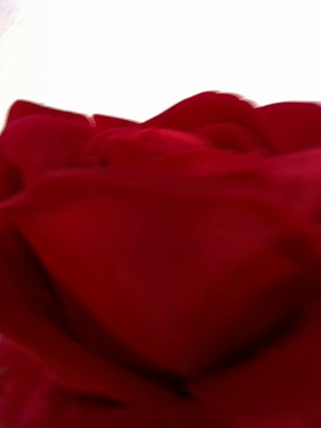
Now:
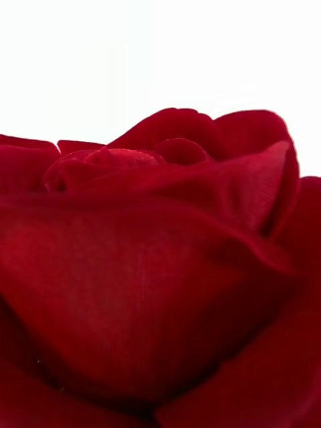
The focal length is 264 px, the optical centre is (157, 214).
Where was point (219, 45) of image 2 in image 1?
out of view
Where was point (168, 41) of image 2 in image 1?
out of view
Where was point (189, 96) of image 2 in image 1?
out of view
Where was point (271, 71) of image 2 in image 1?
out of view
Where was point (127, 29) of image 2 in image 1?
out of view
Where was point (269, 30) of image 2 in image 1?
out of view
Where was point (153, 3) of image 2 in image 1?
out of view
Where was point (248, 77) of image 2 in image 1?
out of view
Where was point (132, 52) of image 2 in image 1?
out of view
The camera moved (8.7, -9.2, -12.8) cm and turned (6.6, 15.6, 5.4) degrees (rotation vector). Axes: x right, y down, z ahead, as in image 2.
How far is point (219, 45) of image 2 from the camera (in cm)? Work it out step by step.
Match in image 1: out of view, so can't triangulate
Estimated depth ≈ 19.8 cm
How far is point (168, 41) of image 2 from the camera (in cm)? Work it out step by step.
Match in image 1: out of view, so can't triangulate
Estimated depth ≈ 19.3 cm
